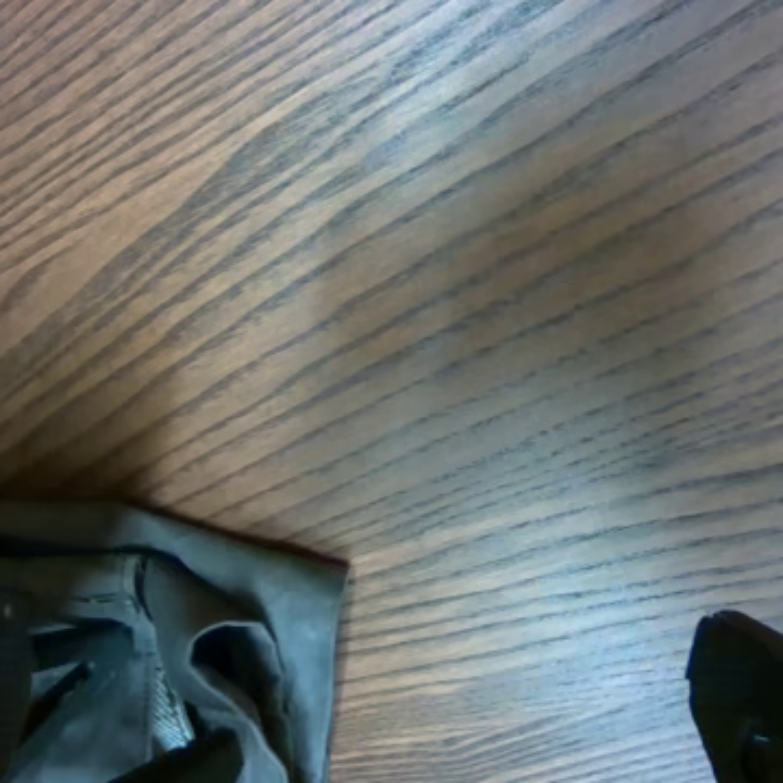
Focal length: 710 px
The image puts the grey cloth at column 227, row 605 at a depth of two hundred nineteen millimetres.
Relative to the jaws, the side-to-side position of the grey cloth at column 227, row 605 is forty-two millimetres to the left.
